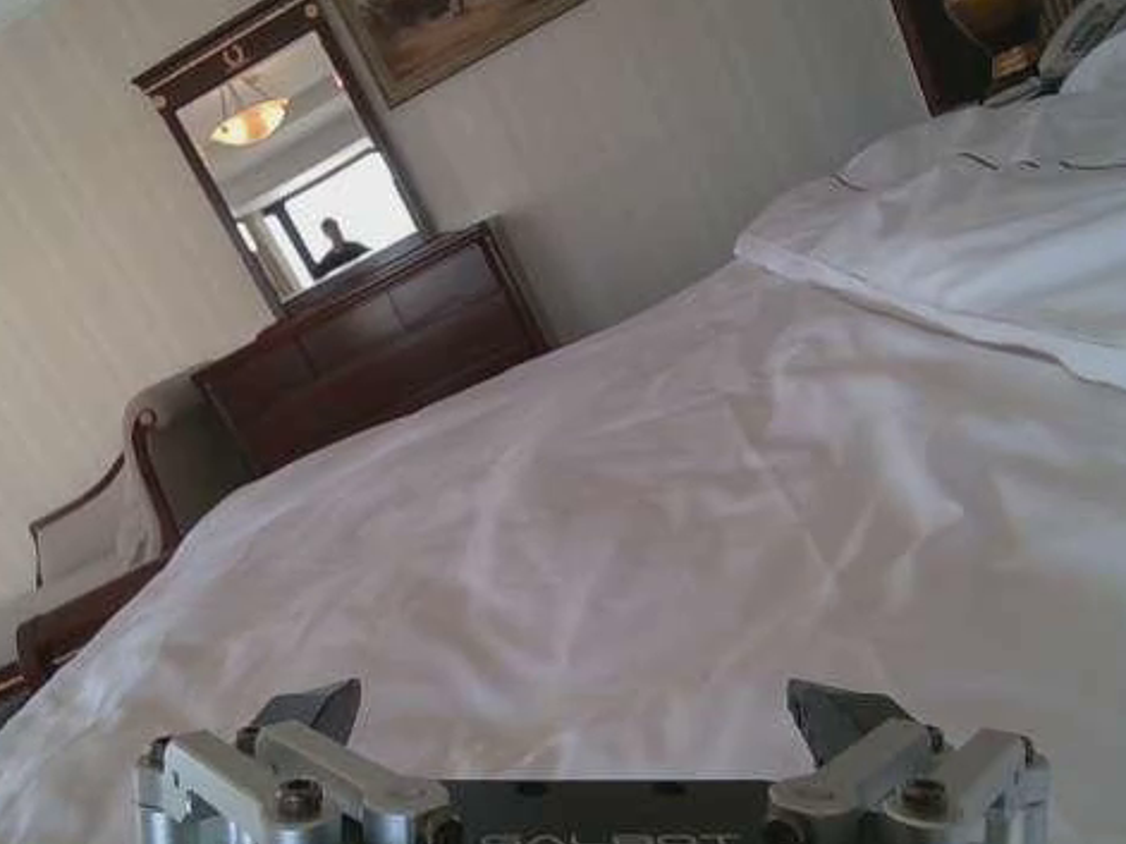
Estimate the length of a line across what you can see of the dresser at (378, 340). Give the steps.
Real size ~ 115.4 cm
Opposite edges: (218, 411), (518, 280)
Size in pixels = sqrt((518 - 218)**2 + (411 - 280)**2) = 327 px
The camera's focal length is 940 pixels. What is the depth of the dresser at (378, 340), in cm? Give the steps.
Distance = focal length * real size / size in pixels = 940 * 115.4 / 327 = 331.7 cm
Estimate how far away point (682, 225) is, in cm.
347.9
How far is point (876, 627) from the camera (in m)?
0.440
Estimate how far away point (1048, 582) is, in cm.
40.9
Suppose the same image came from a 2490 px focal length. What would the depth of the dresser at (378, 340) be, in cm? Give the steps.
Distance = focal length * real size / size in pixels = 2490 * 115.4 / 327 = 878.7 cm
